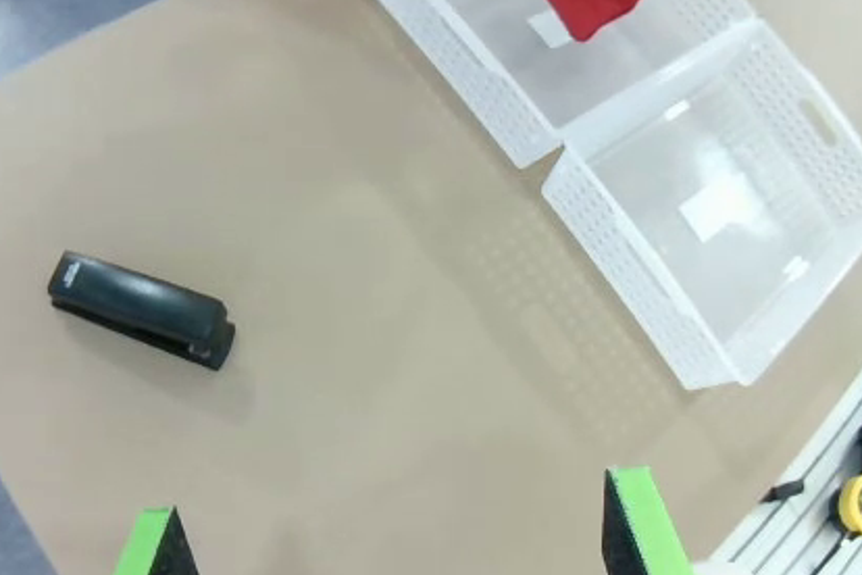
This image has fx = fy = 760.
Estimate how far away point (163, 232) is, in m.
0.506
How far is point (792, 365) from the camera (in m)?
0.558
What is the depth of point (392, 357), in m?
0.505
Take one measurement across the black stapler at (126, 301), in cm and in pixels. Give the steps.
Real size ~ 12.1 cm
Edges: (52, 274), (232, 340)
Size in the image = sqrt((232 - 52)**2 + (340 - 274)**2) = 192 px
